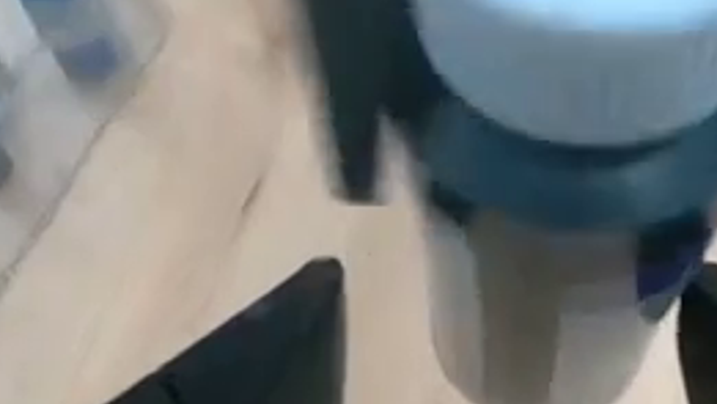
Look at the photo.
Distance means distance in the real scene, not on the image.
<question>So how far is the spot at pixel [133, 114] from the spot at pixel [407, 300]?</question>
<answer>16.0 centimeters</answer>
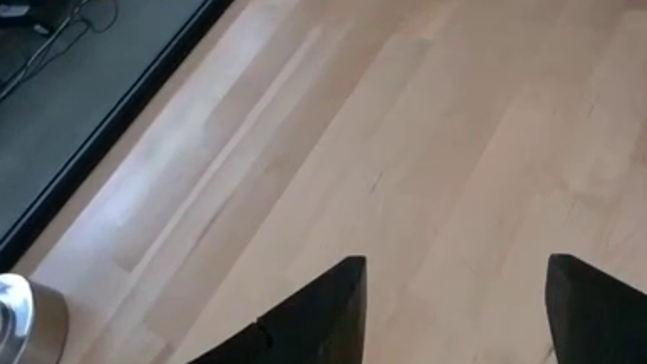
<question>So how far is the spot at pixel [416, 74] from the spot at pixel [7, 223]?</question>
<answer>219.8 centimeters</answer>
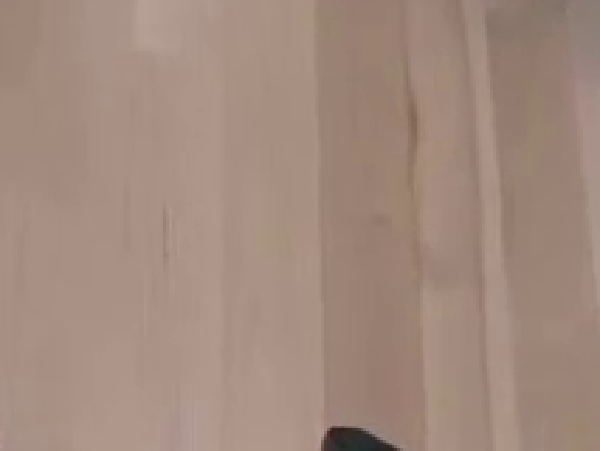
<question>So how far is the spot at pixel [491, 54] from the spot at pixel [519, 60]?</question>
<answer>1.6 centimeters</answer>
